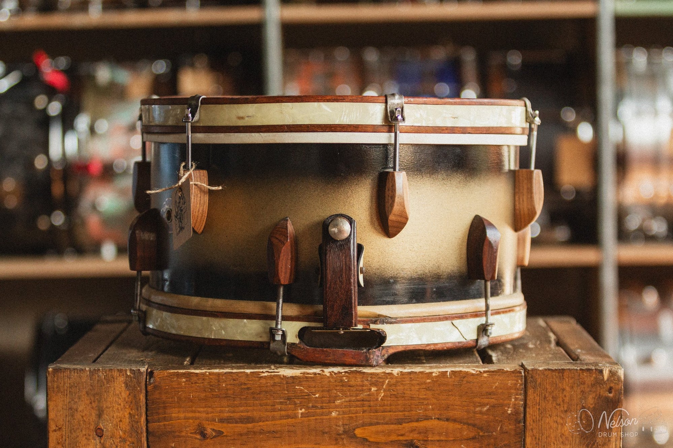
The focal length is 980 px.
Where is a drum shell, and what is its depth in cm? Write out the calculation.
Location: (352, 196)
Edges: (156, 207), (511, 215)
Apparent size = sqrt((511 - 156)^2 + (215 - 207)^2) = 355 px
Actual size ≈ 34.6 cm
Depth = focal length * actual size / apparent size = 980 * 34.6 / 355 = 95.5 cm
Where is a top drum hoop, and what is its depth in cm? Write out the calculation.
Location: (335, 120)
Edges: (144, 120), (526, 123)
Apparent size = sqrt((526 - 144)^2 + (123 - 120)^2) = 382 px
Actual size ≈ 36.5 cm
Depth = focal length * actual size / apparent size = 980 * 36.5 / 382 = 93.6 cm
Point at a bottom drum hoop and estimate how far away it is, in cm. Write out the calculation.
Location: (394, 331)
Edges: (144, 328), (521, 333)
Apparent size = sqrt((521 - 144)^2 + (333 - 328)^2) = 377 px
Actual size ≈ 36.9 cm
Depth = focal length * actual size / apparent size = 980 * 36.9 / 377 = 95.9 cm
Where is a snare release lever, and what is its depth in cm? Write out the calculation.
Location: (340, 290)
Edges: (339, 214), (342, 348)
Apparent size = sqrt((342 - 339)^2 + (348 - 214)^2) = 134 px
Actual size ≈ 12.7 cm
Depth = focal length * actual size / apparent size = 980 * 12.7 / 134 = 92.9 cm
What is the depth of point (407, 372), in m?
0.931
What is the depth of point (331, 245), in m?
0.920
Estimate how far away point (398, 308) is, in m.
0.954
